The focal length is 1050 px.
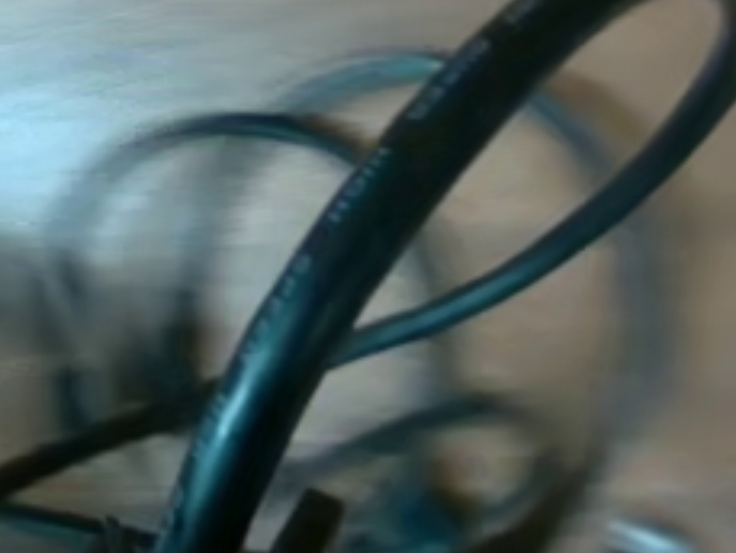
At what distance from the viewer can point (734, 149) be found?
0.731ft

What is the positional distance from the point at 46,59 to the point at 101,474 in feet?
0.38

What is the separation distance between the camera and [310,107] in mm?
252

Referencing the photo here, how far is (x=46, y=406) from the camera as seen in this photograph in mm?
283

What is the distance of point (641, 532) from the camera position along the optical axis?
0.23 m

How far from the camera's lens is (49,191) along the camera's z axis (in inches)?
10.99

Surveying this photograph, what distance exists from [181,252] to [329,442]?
2.37 inches

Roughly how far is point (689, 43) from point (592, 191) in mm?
35

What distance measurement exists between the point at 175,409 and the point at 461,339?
7.7 centimetres

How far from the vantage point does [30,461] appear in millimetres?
286

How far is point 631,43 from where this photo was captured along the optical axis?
228mm

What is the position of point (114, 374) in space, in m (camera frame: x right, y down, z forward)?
(-0.068, 0.026, 0.275)

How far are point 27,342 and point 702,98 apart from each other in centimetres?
18.1

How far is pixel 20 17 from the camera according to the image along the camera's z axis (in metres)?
0.28

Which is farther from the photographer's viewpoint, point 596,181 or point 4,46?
point 4,46

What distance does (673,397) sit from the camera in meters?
0.23

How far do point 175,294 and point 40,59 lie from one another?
7.7 centimetres

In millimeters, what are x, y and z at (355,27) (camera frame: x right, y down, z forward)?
(-4, -59, 247)

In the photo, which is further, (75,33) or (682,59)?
(75,33)

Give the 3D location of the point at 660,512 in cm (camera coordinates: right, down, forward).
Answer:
(5.8, 4.8, 23.2)
